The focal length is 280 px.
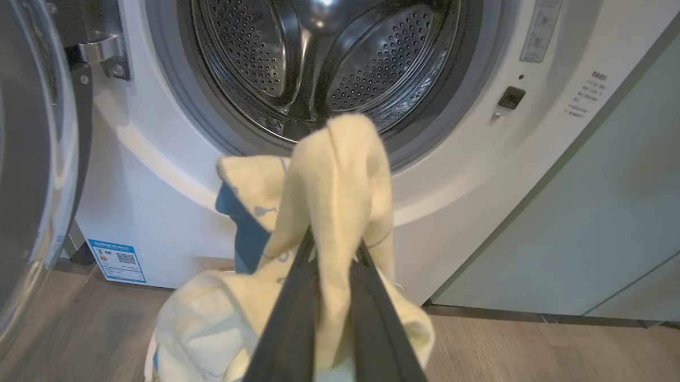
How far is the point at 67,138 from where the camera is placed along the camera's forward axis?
14.1 centimetres

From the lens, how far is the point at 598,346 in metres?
0.71

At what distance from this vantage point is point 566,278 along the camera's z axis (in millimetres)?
529

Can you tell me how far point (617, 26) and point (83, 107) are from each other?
47.5 centimetres

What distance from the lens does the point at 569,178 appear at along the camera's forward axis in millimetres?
353

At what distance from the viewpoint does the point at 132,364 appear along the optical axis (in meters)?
0.42

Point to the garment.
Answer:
(336, 172)

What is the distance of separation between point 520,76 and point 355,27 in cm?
40.5

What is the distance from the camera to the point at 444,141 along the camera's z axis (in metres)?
0.33

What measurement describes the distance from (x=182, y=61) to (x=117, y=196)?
20.6 centimetres

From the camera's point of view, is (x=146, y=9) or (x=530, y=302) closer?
(x=146, y=9)

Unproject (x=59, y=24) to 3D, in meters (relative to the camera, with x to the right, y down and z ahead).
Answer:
(-0.201, -0.120, 0.181)

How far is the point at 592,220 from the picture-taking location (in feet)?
1.35

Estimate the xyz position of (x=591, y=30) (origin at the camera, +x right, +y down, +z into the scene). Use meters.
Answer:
(0.226, -0.144, 0.238)

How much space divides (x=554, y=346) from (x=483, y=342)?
21.4 centimetres

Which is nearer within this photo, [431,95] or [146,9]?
[146,9]

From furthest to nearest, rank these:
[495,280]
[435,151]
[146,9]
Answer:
1. [495,280]
2. [435,151]
3. [146,9]

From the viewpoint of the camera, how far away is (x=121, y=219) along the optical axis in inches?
14.70
